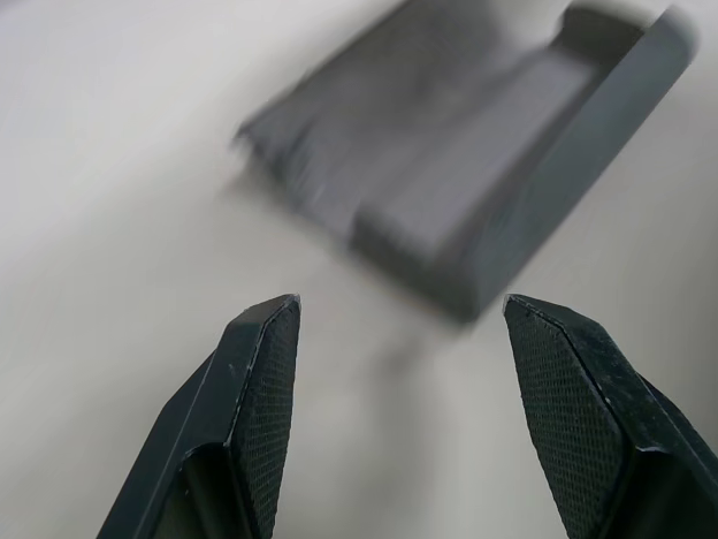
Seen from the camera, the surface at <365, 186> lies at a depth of 7.4 inches.
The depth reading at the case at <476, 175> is 7.2 inches.
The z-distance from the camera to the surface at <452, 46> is 8.9 inches.
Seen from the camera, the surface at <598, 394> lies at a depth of 2.5 inches.
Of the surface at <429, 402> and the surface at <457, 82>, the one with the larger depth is the surface at <457, 82>.
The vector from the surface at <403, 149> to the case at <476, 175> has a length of 1.4 inches.
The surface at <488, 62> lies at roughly 8.6 inches from the camera.
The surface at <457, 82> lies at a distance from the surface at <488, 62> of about 0.8 inches.
